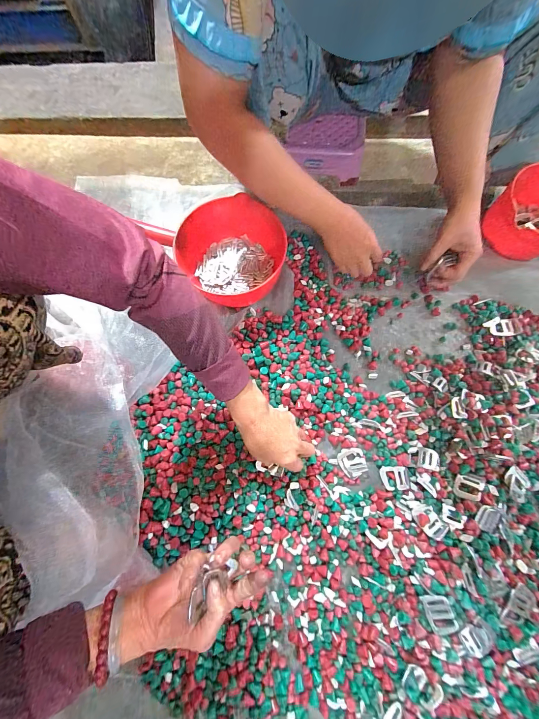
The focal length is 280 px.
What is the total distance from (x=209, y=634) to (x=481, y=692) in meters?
0.388

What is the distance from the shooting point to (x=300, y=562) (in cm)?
42.6

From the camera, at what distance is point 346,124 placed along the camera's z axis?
63.8 cm

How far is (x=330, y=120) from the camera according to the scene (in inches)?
24.89

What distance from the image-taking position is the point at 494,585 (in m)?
0.373

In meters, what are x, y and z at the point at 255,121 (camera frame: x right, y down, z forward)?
(-0.018, -0.302, 0.360)

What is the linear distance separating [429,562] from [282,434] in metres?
0.277

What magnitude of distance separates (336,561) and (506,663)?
0.246 metres

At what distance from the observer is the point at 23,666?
25.1 centimetres

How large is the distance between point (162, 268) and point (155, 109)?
86.0 centimetres

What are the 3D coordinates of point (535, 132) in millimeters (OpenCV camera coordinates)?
(468, -400, 498)

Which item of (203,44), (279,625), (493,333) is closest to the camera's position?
(203,44)

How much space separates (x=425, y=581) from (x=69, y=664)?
0.418m

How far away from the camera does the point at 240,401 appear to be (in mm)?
338

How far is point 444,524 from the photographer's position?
40.7cm

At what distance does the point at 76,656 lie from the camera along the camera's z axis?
0.266 meters

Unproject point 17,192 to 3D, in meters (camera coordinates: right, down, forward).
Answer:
(-0.140, -0.093, 0.158)

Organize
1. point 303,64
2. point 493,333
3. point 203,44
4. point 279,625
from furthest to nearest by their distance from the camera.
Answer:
point 493,333, point 279,625, point 303,64, point 203,44

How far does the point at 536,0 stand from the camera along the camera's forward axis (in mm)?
359

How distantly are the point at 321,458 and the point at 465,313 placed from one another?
376 mm

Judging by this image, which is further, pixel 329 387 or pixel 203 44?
pixel 329 387

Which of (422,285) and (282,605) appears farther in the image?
(422,285)

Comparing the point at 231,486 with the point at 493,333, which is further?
the point at 493,333
